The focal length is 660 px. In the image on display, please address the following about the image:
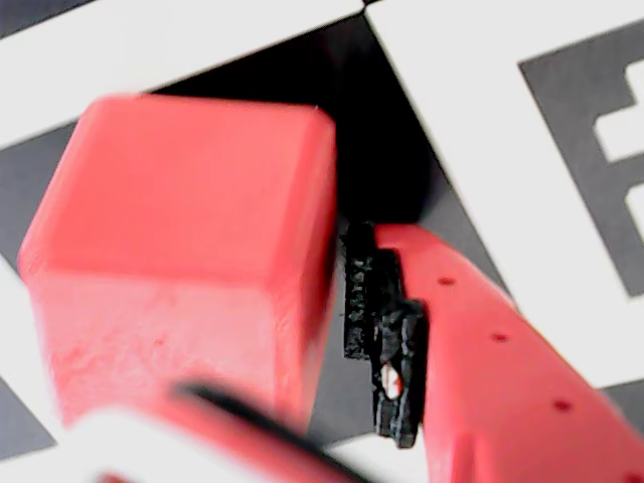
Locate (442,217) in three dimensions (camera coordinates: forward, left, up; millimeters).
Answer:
(133, -19, 4)

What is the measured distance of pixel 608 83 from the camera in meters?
0.11

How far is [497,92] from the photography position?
118 mm

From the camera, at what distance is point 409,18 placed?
113 mm

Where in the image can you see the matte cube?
[182, 262]

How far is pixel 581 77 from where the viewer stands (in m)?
0.11

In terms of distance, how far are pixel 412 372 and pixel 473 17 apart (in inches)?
2.44

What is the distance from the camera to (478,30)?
0.370 feet

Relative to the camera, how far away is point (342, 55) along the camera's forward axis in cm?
11.8

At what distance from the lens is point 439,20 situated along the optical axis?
0.369 ft

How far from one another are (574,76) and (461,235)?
0.04 m

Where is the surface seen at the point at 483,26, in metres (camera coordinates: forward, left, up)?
(0.112, -0.024, 0.037)

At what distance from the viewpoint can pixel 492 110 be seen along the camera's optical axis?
0.12 meters
